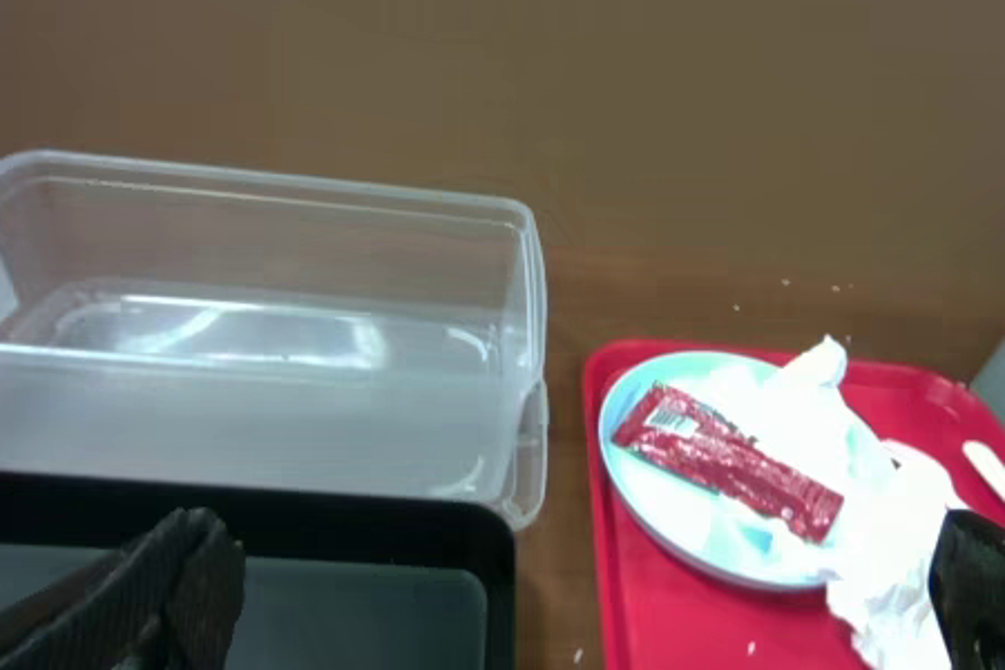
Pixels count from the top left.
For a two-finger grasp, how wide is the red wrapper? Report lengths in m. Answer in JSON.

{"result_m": 0.04}

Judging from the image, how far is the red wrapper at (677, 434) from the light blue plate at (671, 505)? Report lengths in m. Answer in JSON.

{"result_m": 0.04}

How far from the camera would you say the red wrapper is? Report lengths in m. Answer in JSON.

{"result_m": 0.44}

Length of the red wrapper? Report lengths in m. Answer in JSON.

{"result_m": 0.13}

